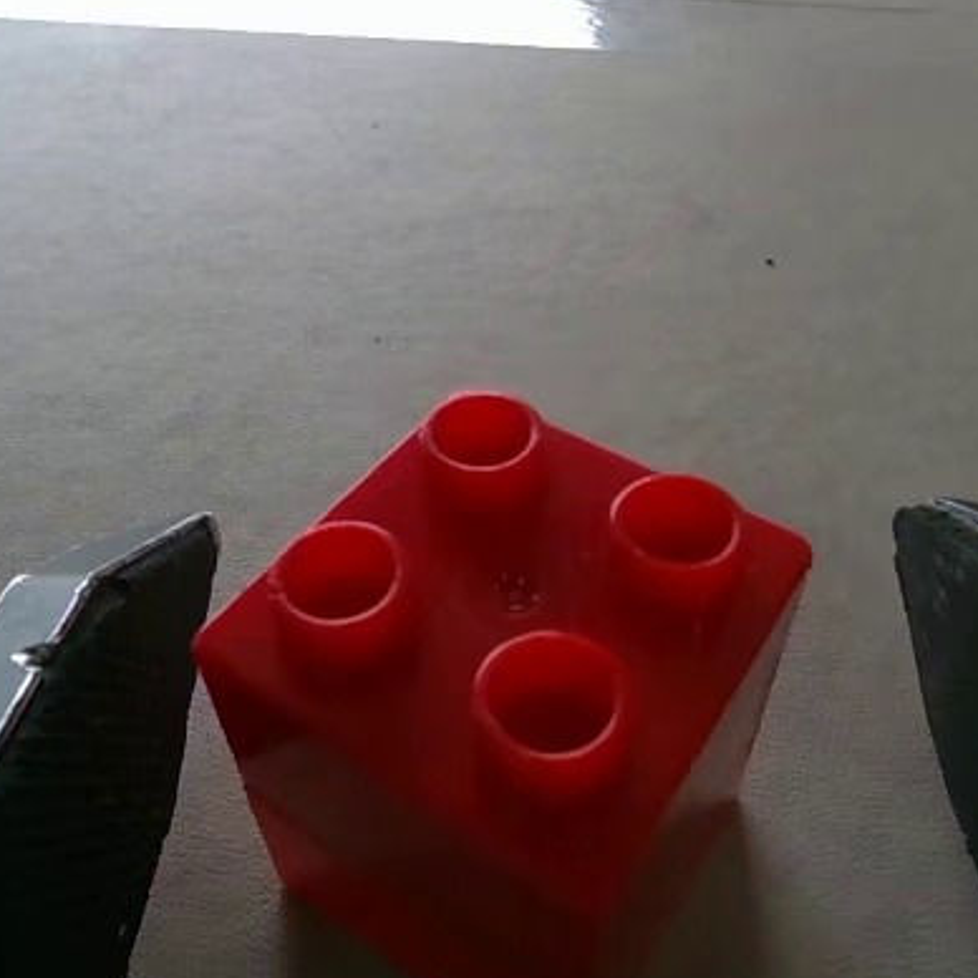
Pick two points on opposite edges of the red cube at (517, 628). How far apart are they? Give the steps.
True size ≈ 4.6 cm
Edges: (351, 928), (615, 454)
Size in pixels = √((615 − 351)² + (928 − 454)²) = 543 px
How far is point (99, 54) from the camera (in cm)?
21.7
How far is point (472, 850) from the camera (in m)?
0.066
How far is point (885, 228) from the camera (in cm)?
16.2
